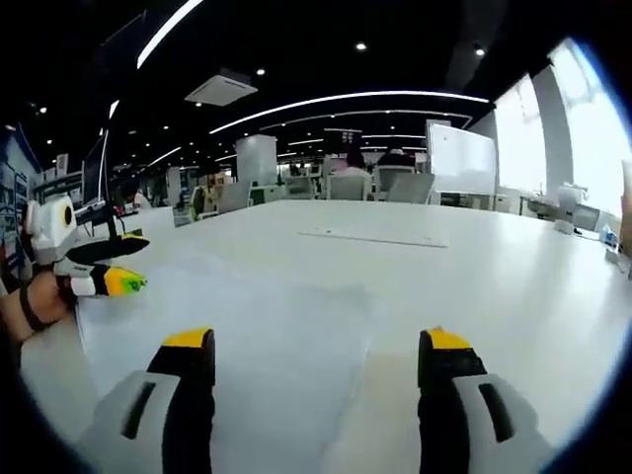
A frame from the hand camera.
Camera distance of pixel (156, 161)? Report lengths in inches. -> Roughly 176.8 inches from the viewpoint.
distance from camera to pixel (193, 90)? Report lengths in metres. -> Roughly 2.137 metres from the viewpoint.
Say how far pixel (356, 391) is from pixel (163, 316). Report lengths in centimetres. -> My estimate is 18.7 centimetres.
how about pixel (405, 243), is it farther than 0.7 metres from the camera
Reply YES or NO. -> NO.
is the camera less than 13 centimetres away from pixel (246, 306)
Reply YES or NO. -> NO.
